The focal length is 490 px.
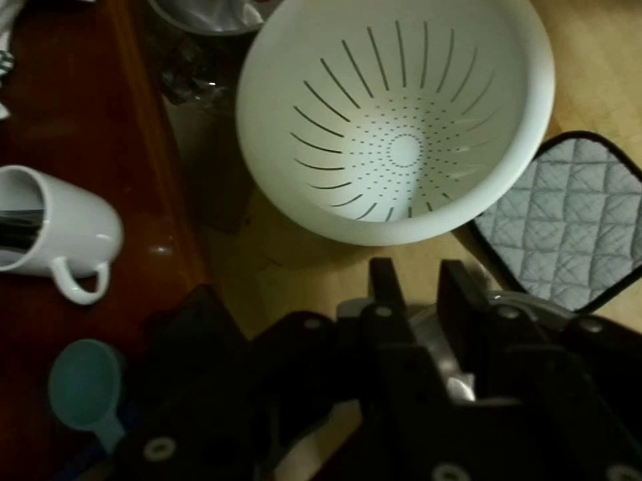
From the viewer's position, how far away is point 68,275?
1.241ft

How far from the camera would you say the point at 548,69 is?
372 millimetres

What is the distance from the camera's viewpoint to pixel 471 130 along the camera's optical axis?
513mm

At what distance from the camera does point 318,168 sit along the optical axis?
0.533 meters

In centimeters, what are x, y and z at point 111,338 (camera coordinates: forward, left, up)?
(44.4, 18.9, -8.9)

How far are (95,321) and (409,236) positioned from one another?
0.295 metres

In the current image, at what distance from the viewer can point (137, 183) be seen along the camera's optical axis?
0.467m

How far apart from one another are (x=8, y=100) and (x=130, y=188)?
7.49 inches

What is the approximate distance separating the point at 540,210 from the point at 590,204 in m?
0.046

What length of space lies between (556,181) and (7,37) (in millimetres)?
602

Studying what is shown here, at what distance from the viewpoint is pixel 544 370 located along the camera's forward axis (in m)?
0.097

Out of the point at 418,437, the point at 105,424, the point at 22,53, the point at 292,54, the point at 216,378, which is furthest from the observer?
the point at 22,53

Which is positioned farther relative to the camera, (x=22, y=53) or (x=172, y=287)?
(x=22, y=53)

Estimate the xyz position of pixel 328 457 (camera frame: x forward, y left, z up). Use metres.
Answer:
(0.533, -0.008, -0.236)

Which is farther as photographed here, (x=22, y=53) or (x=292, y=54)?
(x=22, y=53)

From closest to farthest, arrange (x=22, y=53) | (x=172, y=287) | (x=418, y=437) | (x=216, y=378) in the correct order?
(x=418, y=437)
(x=216, y=378)
(x=172, y=287)
(x=22, y=53)

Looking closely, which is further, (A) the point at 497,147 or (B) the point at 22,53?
(B) the point at 22,53

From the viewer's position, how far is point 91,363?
408 millimetres

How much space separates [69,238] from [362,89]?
1.111 ft

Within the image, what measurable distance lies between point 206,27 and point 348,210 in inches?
10.76

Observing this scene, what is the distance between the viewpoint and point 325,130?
1.802 feet

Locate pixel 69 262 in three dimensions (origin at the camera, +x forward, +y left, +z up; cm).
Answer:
(39.3, 20.0, -1.8)

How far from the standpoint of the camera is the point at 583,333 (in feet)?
0.384
